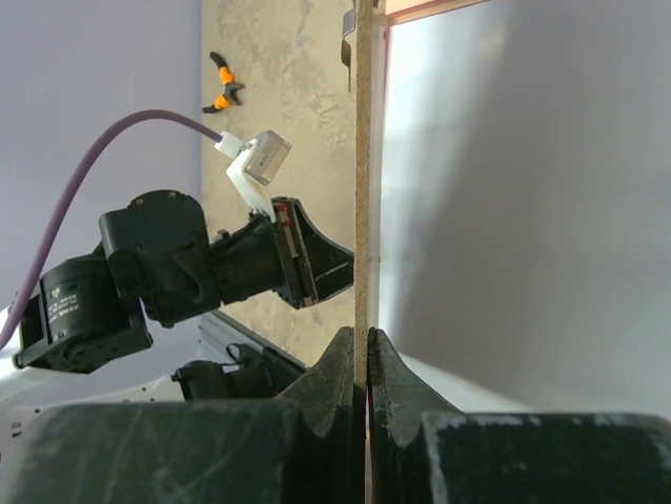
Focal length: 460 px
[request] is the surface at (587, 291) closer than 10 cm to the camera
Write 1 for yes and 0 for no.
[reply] 0
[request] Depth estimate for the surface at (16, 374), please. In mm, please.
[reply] 357 mm
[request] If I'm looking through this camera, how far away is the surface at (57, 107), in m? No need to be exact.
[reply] 0.75 m
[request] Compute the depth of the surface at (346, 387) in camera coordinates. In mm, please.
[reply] 91 mm
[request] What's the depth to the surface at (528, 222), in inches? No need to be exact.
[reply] 13 in
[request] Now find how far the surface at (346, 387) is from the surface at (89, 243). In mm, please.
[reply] 825 mm
